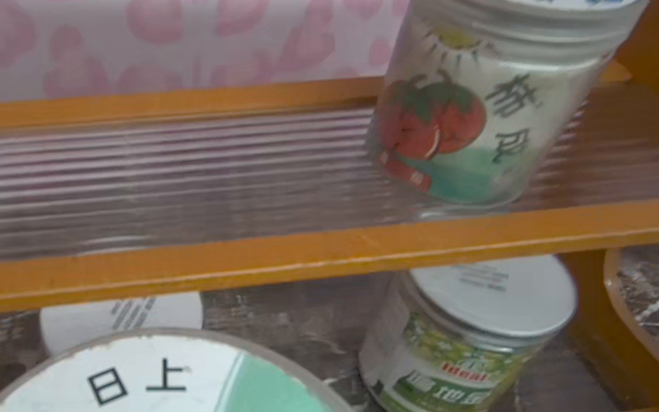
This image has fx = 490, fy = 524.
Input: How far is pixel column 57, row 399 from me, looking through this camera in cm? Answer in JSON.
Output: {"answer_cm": 7.2}
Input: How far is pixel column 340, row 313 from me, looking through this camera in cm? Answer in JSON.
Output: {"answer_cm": 40.3}
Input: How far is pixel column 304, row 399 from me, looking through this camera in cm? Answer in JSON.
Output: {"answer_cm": 8.4}
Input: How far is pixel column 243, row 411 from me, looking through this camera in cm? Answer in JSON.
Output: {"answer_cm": 8.0}
